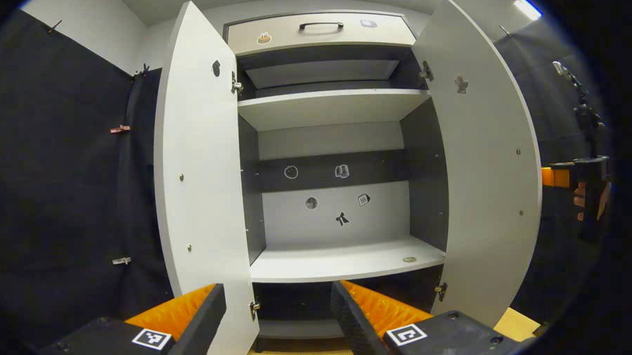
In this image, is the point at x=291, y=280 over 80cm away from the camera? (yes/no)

No

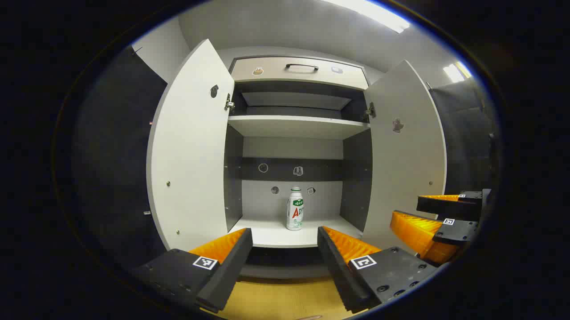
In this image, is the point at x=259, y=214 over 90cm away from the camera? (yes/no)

No

